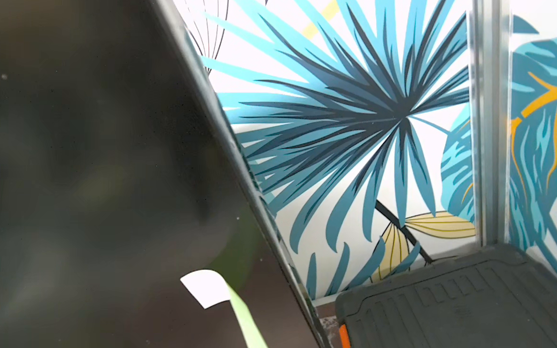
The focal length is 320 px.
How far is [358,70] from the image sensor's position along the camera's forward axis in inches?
17.24

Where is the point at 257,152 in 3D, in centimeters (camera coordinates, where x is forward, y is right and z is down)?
(48.4, -3.2, -2.9)

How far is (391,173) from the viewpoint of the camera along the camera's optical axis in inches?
19.92

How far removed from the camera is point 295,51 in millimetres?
426

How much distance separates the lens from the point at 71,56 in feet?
0.262

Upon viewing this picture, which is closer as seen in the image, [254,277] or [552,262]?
[254,277]

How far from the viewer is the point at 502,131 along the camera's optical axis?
0.442m

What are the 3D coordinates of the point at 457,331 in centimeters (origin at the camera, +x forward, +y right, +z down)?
(38.2, 22.0, 18.1)

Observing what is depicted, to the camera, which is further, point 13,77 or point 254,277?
point 254,277

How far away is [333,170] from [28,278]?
1.403 feet

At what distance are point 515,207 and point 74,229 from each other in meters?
0.558

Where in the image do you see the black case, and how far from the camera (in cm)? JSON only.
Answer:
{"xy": [517, 342], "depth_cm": 35.1}

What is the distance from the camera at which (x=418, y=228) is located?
0.552 metres

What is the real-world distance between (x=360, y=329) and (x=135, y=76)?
0.436 metres

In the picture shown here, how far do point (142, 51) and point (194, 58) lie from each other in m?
0.013

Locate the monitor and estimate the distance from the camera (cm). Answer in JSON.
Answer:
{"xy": [23, 169], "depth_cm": 9.3}

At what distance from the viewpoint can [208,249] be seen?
11.4 cm

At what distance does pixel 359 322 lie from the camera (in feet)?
1.426

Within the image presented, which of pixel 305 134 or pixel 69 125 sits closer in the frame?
pixel 69 125
